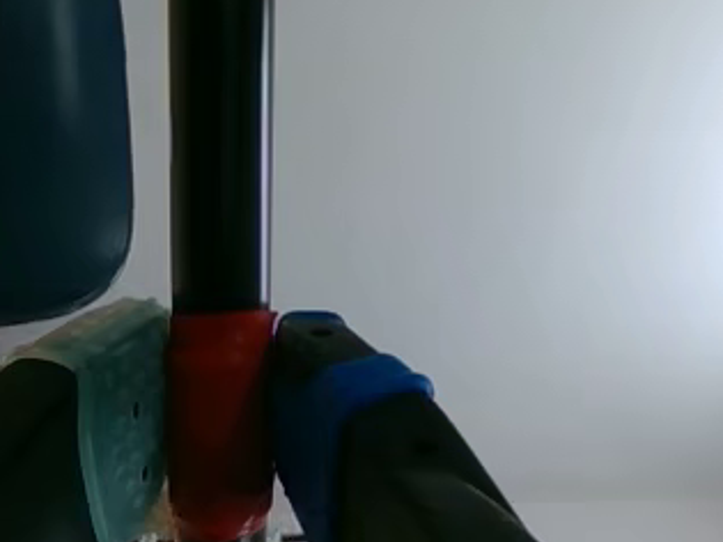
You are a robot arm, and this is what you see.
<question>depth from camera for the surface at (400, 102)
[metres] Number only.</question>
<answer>1.58</answer>
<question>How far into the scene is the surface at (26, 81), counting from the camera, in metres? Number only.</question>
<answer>0.69</answer>
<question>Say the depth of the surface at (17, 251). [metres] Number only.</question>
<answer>0.69</answer>
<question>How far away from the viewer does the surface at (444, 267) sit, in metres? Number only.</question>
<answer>1.90</answer>
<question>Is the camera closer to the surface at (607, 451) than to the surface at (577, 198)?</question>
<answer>no</answer>
